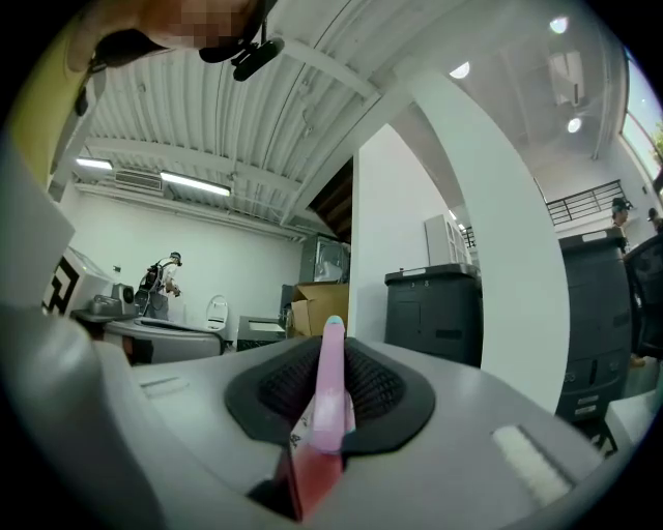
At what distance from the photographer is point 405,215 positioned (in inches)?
62.33

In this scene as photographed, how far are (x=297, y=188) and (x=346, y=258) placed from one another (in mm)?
1330

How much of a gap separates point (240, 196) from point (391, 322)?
3.026 meters

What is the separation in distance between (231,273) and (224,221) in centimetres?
112.6

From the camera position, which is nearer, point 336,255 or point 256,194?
point 336,255

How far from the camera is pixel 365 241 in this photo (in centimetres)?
116.9

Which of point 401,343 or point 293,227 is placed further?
point 293,227

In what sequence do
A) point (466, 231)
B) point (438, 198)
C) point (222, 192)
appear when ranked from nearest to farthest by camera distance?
1. point (222, 192)
2. point (438, 198)
3. point (466, 231)

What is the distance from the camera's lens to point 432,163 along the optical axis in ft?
13.020

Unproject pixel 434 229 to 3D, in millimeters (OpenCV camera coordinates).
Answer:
(1225, -391, 1678)

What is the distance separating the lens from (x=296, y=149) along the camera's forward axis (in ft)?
5.605

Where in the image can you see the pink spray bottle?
(327, 399)

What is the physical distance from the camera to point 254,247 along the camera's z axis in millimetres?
3263

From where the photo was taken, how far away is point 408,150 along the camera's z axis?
2.241 metres

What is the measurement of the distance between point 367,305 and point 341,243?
1.241 m

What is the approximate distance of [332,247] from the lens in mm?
2069

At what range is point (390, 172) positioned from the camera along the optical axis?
64.36 inches

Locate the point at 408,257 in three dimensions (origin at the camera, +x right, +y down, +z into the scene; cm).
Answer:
(74.0, -4.2, 144.4)
